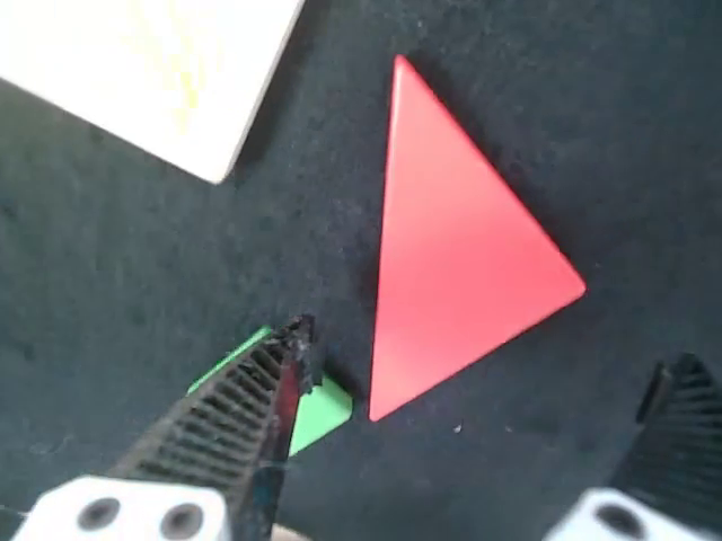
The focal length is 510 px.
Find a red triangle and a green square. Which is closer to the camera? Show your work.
Red triangle: pixel (451, 249), depth ~ 11.7 cm
Green square: pixel (310, 411), depth ~ 14.5 cm
Compare the depths: 11.7 < 14.5
Closer: red triangle
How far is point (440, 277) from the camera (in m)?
0.120
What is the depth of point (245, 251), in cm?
13.2
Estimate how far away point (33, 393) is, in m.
0.160
